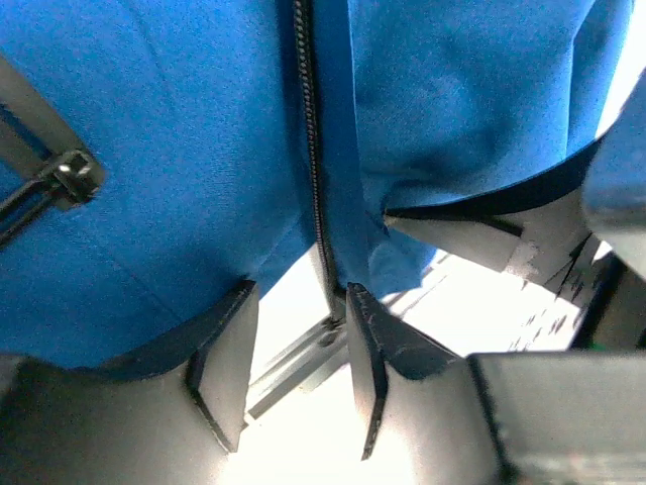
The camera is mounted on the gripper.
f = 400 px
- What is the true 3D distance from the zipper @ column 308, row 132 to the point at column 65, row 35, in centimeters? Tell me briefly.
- Approximately 7.3 centimetres.
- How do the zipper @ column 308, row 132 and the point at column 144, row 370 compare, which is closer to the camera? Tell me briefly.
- The closer one is the point at column 144, row 370.
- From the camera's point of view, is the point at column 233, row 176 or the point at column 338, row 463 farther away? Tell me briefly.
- The farther one is the point at column 338, row 463.
